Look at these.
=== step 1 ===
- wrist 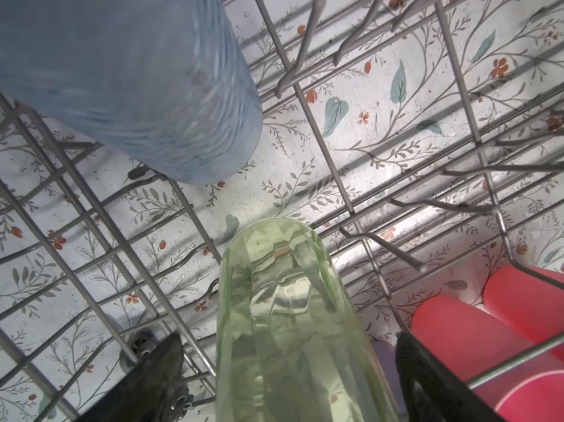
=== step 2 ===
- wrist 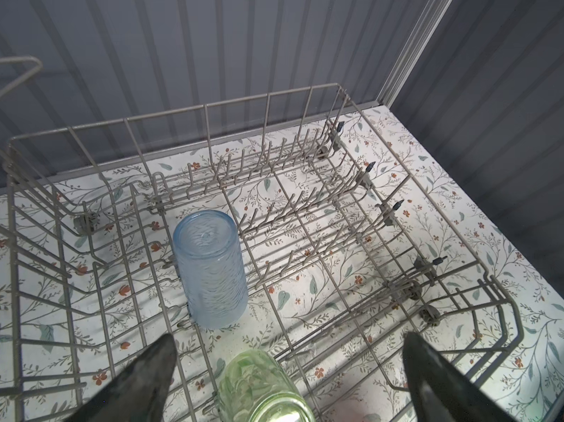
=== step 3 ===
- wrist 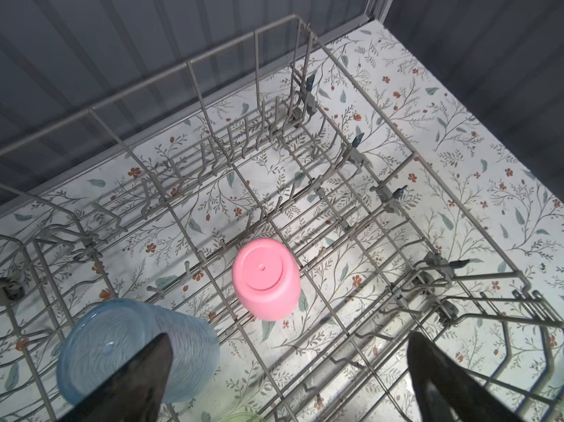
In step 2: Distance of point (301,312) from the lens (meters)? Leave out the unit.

0.398

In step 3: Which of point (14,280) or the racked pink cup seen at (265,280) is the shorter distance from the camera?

racked pink cup seen at (265,280)

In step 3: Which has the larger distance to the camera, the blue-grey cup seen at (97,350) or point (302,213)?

point (302,213)

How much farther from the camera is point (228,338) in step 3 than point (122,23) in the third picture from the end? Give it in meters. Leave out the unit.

0.279

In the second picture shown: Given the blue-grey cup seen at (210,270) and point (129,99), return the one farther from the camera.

point (129,99)

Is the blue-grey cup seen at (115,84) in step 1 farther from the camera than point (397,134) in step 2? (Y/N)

N

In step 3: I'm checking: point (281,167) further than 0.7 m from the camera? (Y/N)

N

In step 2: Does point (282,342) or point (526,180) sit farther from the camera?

point (526,180)

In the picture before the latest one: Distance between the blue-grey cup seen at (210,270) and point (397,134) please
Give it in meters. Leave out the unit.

0.657

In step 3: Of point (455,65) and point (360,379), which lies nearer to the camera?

point (360,379)

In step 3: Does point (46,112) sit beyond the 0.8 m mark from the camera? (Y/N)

N

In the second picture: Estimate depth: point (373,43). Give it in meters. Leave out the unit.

0.589

